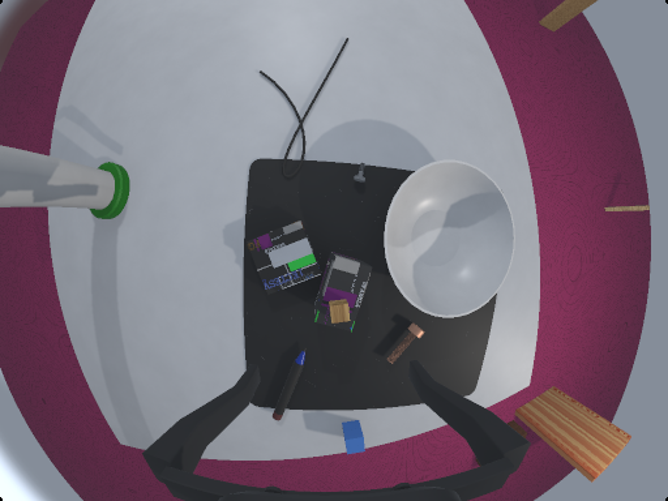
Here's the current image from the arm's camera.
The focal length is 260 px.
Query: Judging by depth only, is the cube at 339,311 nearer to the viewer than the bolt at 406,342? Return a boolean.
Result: True
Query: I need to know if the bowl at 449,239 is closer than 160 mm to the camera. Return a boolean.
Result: False
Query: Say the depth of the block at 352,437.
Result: 317 mm.
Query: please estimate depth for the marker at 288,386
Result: 327 mm.
